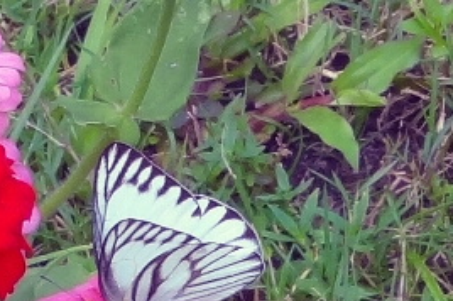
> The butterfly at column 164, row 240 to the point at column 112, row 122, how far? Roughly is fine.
8 centimeters.
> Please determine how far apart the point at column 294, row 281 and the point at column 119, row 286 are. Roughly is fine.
21 centimeters.
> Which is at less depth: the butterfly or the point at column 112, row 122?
The butterfly.
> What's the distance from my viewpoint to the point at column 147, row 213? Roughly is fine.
49 centimeters.
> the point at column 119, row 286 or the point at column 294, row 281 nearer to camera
The point at column 119, row 286.
